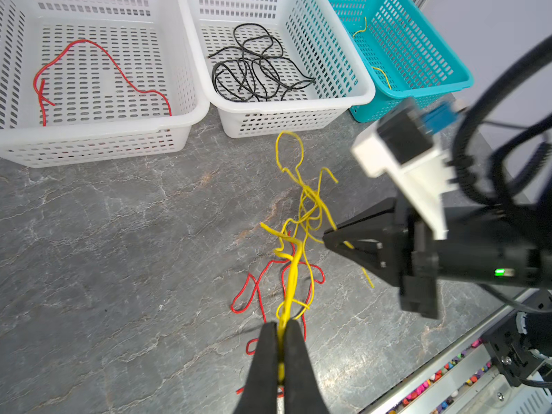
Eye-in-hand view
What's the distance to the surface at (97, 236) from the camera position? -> About 29.1 centimetres
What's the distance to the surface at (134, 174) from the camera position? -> About 33.0 centimetres
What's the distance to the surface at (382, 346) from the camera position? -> About 32.8 centimetres
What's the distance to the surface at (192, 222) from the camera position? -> About 32.6 centimetres
